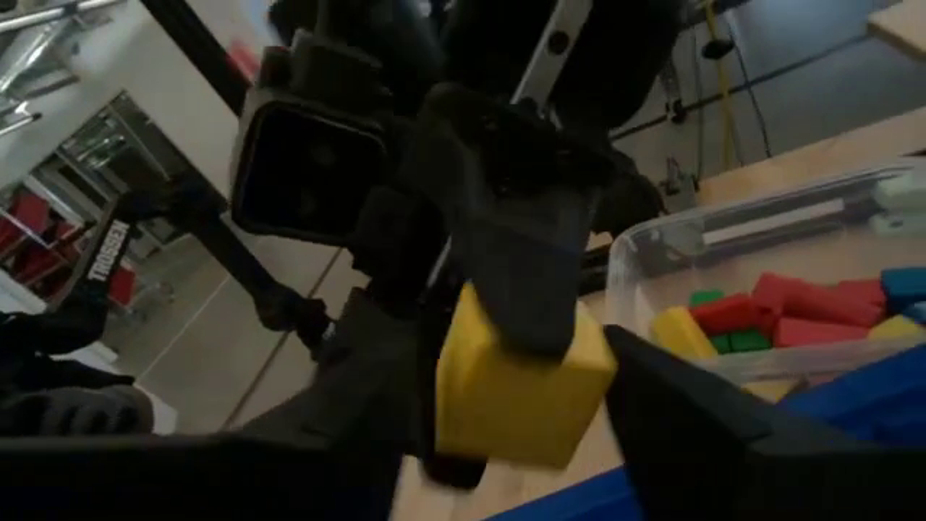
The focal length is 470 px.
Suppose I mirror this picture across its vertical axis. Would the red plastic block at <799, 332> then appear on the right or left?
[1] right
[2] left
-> 2
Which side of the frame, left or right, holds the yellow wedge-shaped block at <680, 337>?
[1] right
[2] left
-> 1
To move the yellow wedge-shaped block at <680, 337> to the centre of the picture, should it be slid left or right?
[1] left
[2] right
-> 1
